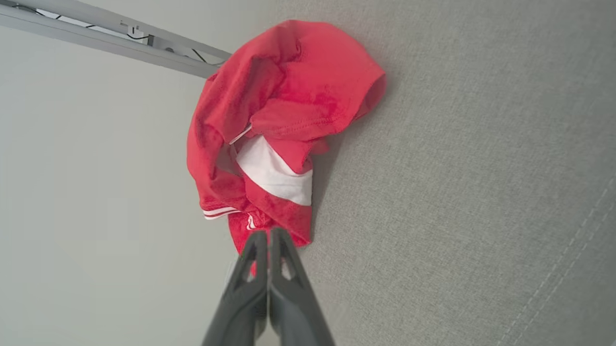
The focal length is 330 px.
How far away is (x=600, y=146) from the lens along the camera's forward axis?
0.557 ft

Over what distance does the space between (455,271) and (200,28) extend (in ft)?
2.37

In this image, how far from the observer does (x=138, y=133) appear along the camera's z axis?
71.9cm

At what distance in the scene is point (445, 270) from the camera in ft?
0.69

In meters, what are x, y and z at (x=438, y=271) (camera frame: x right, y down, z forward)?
(0.084, 0.064, 0.215)

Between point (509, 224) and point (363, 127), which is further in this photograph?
point (363, 127)

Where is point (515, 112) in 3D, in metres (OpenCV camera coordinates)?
(0.110, -0.031, 0.190)

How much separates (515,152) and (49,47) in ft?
2.44

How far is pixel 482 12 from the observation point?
0.20 metres

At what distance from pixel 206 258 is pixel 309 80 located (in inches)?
32.27

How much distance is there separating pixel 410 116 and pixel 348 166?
0.206 feet

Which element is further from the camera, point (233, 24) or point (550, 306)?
point (233, 24)

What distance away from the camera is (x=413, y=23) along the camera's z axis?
0.24 m

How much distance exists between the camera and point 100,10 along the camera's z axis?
23.84 inches

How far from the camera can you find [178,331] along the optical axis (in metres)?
1.00

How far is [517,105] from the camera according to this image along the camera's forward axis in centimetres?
18.9

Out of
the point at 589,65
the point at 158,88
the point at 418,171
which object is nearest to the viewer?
the point at 589,65

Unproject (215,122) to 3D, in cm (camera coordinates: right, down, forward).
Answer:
(-7.9, -4.3, 27.3)

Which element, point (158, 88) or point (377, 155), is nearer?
point (377, 155)

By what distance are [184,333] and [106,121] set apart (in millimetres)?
748

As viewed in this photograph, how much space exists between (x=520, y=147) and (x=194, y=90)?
2.328 feet

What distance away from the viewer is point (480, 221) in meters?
0.20

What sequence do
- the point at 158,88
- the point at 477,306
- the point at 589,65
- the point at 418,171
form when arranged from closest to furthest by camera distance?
the point at 589,65 → the point at 477,306 → the point at 418,171 → the point at 158,88
